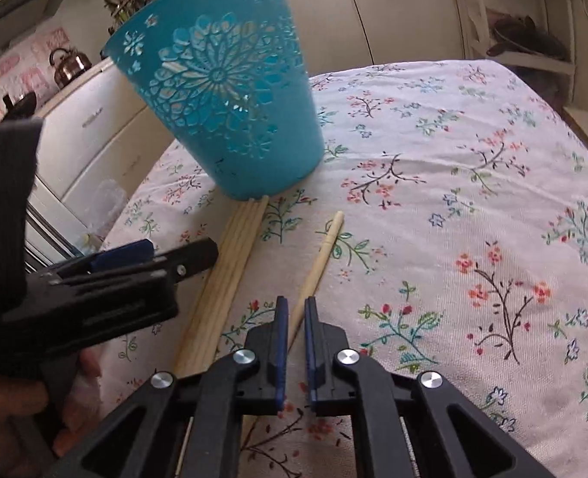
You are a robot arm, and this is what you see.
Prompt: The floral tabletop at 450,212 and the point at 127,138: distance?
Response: 140.4 cm

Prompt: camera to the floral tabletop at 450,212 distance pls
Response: 13.3 cm

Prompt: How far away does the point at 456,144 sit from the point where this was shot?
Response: 16.3 cm

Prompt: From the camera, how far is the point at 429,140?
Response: 17.6 cm

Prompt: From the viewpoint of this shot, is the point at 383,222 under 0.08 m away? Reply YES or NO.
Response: NO

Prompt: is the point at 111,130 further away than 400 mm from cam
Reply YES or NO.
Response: YES

